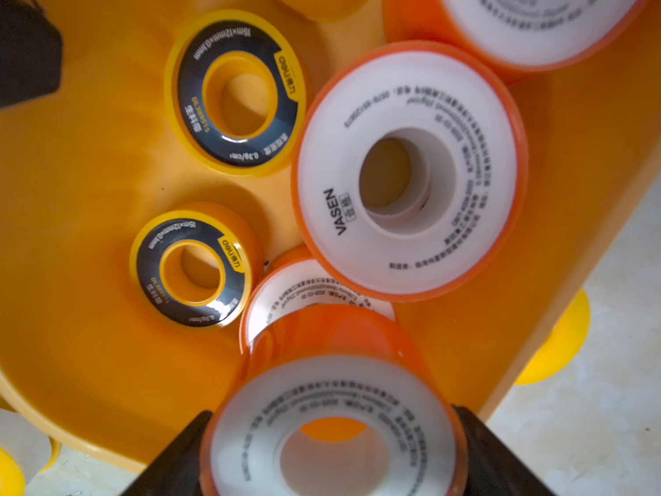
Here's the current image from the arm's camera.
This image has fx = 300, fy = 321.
the white-faced orange spool seen at <527, 37> lateral position vs fingertips (inches) ... right: 2
finger alignment to the orange-rimmed white spool seen at <335, 362> (inches) ... left: 0, up: 1
gripper-frame up/down to the white-faced orange spool seen at <527, 37> (inches) ... up: 4
